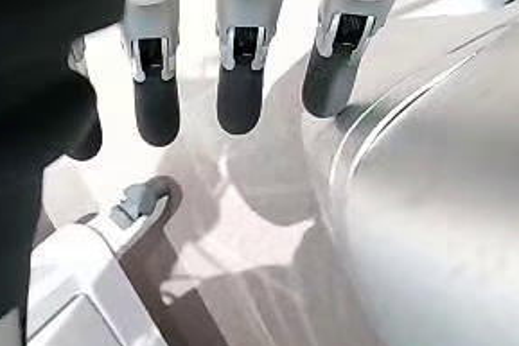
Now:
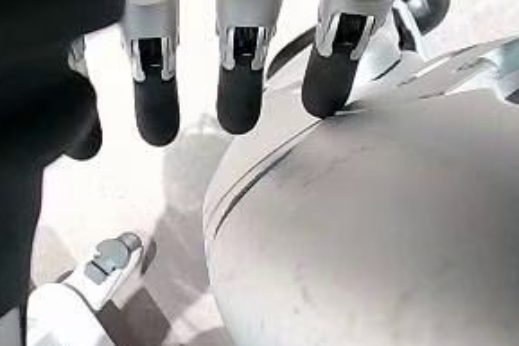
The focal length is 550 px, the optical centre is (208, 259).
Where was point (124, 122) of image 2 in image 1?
hidden
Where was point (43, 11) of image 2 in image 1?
on the gripper
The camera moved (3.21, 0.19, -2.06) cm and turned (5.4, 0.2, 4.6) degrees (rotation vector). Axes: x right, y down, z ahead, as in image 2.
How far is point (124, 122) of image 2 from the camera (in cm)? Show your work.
In image 1: hidden, so can't triangulate
Estimated depth ≈ 80.0 cm
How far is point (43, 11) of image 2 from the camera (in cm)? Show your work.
In image 1: it moves with the camera, so can't triangulate
Estimated depth ≈ 5.0 cm
